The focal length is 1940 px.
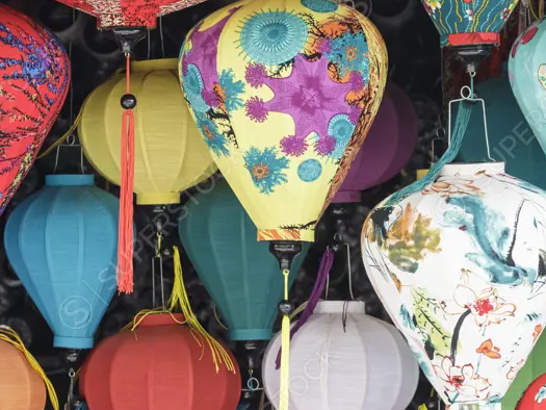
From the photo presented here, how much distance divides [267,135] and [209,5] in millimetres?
613

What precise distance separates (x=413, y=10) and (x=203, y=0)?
48cm

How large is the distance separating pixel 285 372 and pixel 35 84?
56 cm

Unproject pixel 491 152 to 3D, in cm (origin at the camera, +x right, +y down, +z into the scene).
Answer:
(32, -8, 290)

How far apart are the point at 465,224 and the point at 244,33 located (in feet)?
1.39

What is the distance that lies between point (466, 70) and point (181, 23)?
56 centimetres

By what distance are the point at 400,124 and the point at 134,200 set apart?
1.44ft

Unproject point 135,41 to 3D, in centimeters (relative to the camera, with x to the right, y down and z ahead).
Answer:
(-20, -24, 284)

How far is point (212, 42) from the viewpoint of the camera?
2.74m

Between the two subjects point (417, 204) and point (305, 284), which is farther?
point (305, 284)

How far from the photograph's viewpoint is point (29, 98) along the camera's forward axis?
2847mm

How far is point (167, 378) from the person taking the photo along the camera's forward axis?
2943mm

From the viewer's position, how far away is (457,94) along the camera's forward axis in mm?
3044

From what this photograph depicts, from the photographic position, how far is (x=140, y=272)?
3.21 m

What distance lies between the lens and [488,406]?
8.69 ft

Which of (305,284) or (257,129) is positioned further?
(305,284)

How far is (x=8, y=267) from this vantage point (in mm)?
3225

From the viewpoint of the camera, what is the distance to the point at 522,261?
2.58m

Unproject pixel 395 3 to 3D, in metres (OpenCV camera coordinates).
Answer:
(0.20, -0.33, 3.19)

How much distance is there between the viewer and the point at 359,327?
2941mm

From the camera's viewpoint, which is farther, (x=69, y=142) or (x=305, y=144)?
(x=69, y=142)
